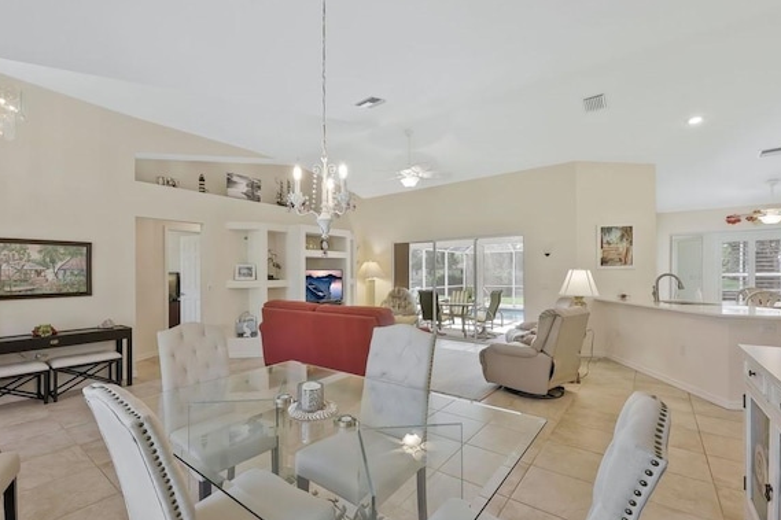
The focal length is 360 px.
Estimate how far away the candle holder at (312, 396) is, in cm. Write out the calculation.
Edge pixels: (310, 380), (310, 412)
Physical size ≈ 18.4 cm
Apparent size = 412 − 380 = 32 px
Depth = focal length × physical size / apparent size = 360 × 18.4 / 32 = 207.0 cm
